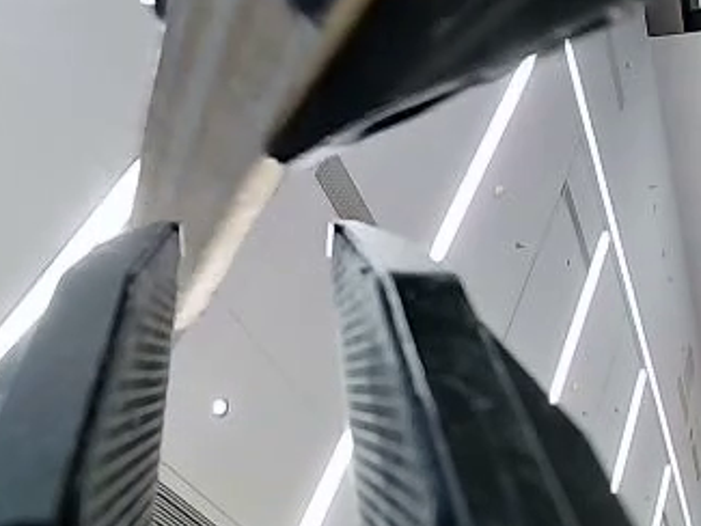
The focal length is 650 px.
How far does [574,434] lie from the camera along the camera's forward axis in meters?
0.065

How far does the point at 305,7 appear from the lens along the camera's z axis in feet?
0.260

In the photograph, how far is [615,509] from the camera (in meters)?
0.061

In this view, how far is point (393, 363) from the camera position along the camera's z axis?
0.070 meters

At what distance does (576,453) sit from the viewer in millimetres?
64

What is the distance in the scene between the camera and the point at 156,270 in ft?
0.255

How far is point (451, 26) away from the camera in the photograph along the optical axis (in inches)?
3.18

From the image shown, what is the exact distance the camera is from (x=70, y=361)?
0.203 feet
